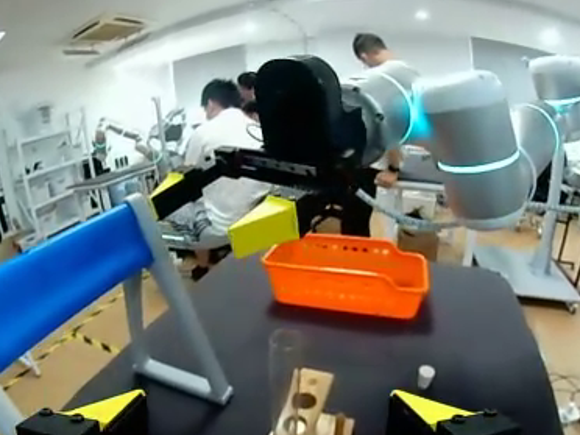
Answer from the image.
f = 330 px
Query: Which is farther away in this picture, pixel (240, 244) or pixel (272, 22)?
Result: Pixel (272, 22).
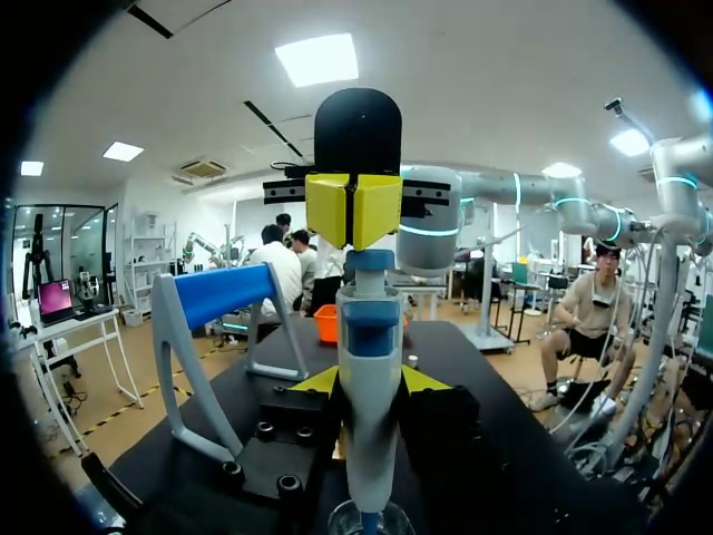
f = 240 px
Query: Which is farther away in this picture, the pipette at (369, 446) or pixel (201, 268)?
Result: Pixel (201, 268).
